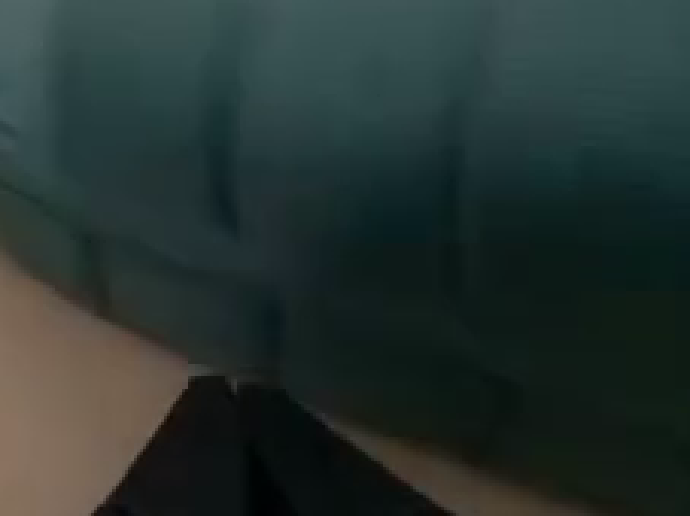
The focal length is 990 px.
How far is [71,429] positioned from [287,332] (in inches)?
1.12

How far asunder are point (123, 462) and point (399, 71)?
5.4 cm

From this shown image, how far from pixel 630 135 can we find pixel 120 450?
0.211ft

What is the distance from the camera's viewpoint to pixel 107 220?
0.12m

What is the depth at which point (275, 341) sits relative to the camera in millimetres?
121

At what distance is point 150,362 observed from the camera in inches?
4.84

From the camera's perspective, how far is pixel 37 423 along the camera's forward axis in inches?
4.44

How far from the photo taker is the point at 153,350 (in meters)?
0.12

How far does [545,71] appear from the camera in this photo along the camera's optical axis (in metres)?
0.10

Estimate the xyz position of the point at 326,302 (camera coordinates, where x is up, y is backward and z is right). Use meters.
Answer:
(-0.005, -0.113, -0.003)

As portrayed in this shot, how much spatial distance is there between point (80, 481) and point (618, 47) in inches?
2.82

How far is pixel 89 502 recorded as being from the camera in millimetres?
108

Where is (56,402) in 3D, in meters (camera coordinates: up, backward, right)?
(-0.018, -0.116, -0.035)

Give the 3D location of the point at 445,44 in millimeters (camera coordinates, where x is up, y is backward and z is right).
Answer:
(21, -98, 9)

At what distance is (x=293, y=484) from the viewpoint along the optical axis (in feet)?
0.26

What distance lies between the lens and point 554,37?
9.6 centimetres
